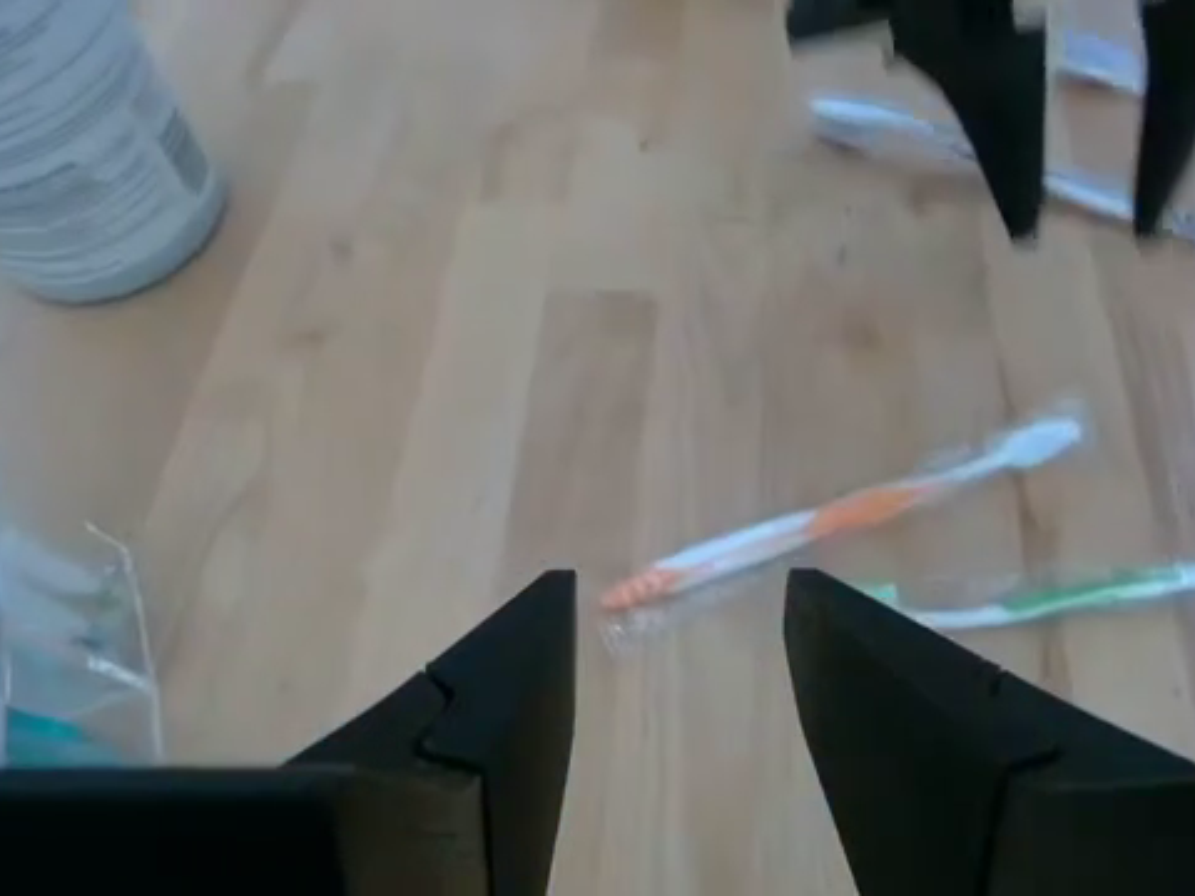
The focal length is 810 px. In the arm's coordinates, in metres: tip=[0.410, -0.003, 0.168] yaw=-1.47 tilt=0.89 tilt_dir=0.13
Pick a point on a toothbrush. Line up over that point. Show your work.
Toothbrush: pixel (1029, 446)
Where the gripper would land: (654, 792)
Error right in the picture ≈ 0.145 m
Error up in the picture ≈ 0.119 m
Picture right, in the arm's axes = (cos(yaw), sin(yaw)) = (cos(-1.47), sin(-1.47)) = (0.101, -0.995)
Picture up, in the arm's axes = (-sin(yaw), cos(yaw)) = (0.995, 0.101)
Move = error right × picture right + error up × picture up = 0.145 × (0.101, -0.995) + 0.119 × (0.995, 0.101) = (0.133, -0.132) m
Goal = tip + move = (0.410, -0.003) + (0.133, -0.132) = (0.543, -0.135) m
Length of the move = √(0.133² + (-0.132)²) = 0.187 m
Lined up before moving (within 0.02 m)? 0.187 ≥ 0.02, so no
